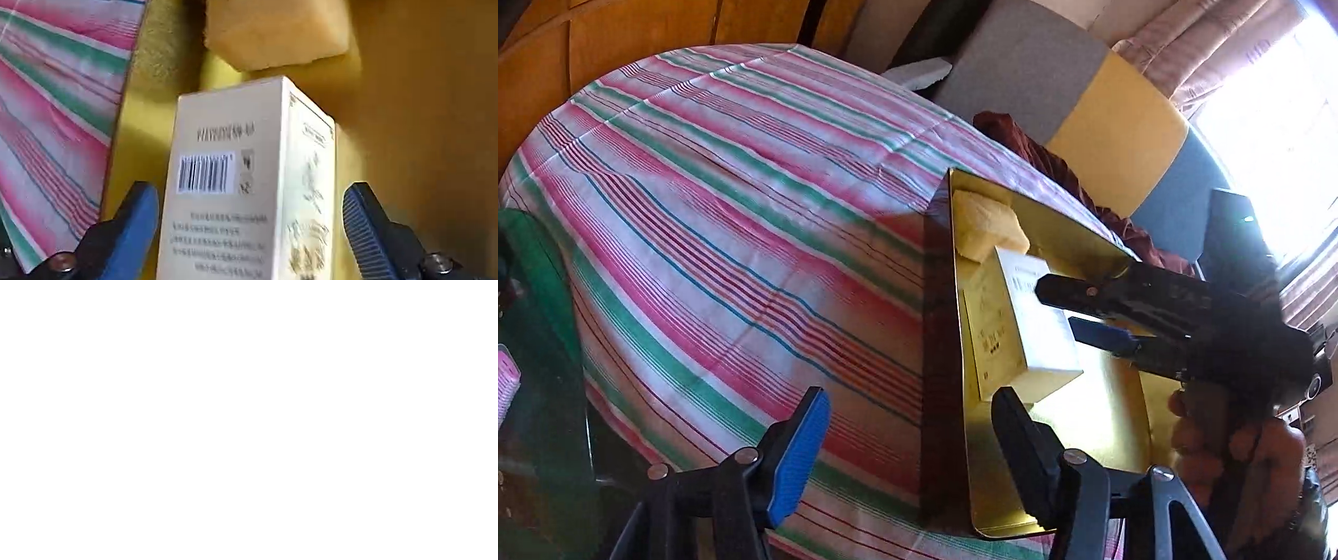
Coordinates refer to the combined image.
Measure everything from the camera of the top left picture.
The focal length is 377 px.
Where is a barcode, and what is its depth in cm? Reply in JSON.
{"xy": [206, 174], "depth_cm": 12.3}
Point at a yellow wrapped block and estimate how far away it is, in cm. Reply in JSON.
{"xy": [272, 2], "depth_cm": 15.9}
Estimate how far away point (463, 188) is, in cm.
12.7
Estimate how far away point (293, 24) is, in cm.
15.7
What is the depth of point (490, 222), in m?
0.116
